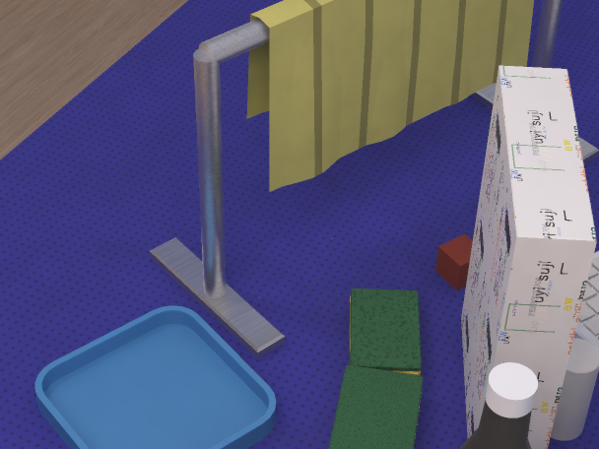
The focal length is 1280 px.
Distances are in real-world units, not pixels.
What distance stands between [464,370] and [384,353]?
0.237 feet

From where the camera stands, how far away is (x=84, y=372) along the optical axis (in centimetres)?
107.2

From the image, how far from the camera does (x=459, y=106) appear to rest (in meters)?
1.362

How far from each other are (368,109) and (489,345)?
0.913 ft

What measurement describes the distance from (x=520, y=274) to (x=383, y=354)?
257 mm

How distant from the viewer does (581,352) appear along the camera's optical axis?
988mm

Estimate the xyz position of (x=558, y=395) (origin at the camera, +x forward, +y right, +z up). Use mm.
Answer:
(906, 185, -122)

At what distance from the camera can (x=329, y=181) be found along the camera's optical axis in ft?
4.153

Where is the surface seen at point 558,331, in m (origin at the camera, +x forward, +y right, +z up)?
(0.862, 0.176, -0.073)

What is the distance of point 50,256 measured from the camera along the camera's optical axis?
46.43 inches

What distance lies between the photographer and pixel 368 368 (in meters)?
1.048

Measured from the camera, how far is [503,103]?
0.910m

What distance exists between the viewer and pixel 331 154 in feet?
3.629

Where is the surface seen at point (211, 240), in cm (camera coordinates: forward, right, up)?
(108.0, -7.4, -1.4)

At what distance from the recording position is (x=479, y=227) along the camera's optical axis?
1022 mm
